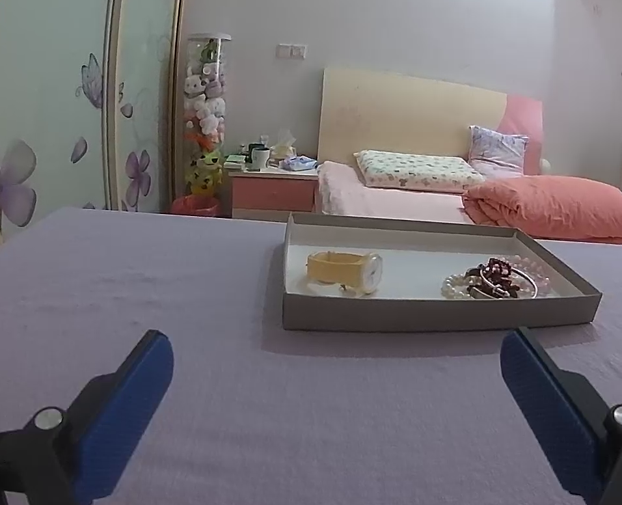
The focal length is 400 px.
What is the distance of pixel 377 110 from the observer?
86.31 inches

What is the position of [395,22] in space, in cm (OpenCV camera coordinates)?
(48.4, -135.4, 204.6)

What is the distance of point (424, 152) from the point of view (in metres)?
2.293

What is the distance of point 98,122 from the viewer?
1.323m

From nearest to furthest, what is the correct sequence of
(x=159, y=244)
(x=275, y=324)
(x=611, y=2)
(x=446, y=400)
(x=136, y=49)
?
1. (x=446, y=400)
2. (x=275, y=324)
3. (x=159, y=244)
4. (x=136, y=49)
5. (x=611, y=2)

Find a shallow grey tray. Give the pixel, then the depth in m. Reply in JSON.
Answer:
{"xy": [438, 312], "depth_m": 0.326}

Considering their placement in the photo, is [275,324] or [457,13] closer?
[275,324]

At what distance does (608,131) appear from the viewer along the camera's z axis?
2334 mm

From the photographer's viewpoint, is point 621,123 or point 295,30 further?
point 621,123

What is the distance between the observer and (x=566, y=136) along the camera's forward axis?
7.686 ft

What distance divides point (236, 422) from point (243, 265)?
22.5 cm

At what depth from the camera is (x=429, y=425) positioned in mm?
236

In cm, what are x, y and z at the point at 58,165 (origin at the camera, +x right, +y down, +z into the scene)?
(-81.5, -26.0, 107.8)

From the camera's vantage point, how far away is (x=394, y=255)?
487mm

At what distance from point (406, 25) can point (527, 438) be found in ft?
7.849

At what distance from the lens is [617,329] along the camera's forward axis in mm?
334

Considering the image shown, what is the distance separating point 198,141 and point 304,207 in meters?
0.700

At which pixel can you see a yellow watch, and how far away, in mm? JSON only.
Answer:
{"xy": [345, 268], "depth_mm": 376}

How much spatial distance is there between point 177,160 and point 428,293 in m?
2.136
